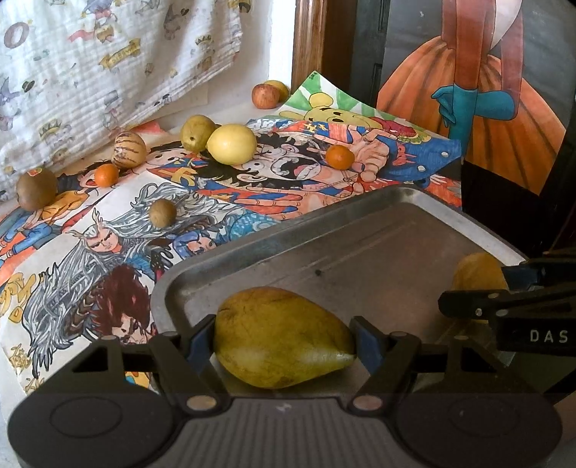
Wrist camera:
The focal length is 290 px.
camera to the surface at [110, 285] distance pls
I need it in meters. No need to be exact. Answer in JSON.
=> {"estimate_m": 0.18}
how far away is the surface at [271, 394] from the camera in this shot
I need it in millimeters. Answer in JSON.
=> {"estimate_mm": 138}
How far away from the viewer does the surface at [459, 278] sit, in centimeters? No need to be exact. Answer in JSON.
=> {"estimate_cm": 17}
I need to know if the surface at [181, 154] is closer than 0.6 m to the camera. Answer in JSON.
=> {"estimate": true}
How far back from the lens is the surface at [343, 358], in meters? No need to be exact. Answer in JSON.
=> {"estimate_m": 0.12}
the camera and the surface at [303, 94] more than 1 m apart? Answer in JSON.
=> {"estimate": false}
